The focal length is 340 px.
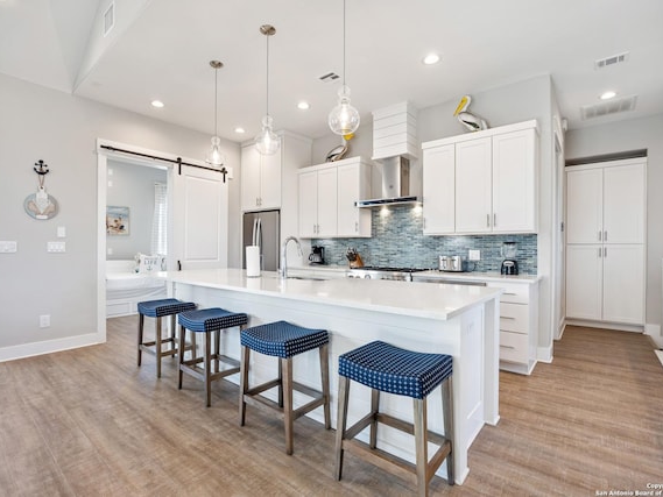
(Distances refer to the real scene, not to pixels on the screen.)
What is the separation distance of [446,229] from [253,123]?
3017 mm

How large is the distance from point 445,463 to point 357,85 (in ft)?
11.4

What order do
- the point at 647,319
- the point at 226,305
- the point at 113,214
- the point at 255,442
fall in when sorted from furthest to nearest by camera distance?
1. the point at 113,214
2. the point at 647,319
3. the point at 226,305
4. the point at 255,442

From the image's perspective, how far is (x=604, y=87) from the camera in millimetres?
3780

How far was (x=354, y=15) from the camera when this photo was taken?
8.44 ft

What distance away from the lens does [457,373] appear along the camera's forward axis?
1670 mm

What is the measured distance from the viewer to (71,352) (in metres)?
3.67

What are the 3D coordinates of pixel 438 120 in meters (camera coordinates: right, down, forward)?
(1.30, -1.57, 4.20)

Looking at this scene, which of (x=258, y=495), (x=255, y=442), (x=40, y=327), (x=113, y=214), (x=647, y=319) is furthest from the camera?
(x=113, y=214)

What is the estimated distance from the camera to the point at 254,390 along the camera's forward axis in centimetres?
221

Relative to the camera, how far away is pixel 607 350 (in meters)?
3.87

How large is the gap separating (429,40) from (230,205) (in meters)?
3.76

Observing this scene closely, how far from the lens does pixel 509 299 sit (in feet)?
10.4

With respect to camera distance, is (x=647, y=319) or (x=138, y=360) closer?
(x=138, y=360)

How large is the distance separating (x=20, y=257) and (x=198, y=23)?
3.01 meters

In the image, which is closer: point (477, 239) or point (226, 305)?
point (226, 305)

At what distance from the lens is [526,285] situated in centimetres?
307

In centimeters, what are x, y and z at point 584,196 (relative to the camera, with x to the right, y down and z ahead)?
(363, -75, 500)

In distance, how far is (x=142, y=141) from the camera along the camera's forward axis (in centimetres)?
443

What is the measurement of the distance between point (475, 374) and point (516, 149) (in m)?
2.42

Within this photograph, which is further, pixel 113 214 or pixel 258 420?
pixel 113 214

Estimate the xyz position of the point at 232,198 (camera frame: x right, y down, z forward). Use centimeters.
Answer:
(-163, -82, 554)

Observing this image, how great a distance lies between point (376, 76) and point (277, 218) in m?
2.52
